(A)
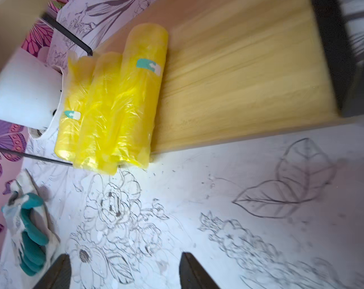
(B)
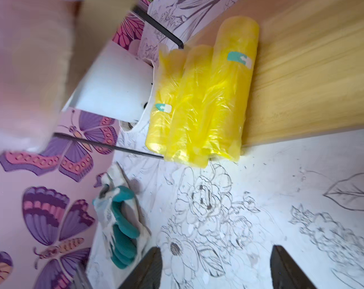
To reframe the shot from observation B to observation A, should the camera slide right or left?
right
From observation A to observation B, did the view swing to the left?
yes
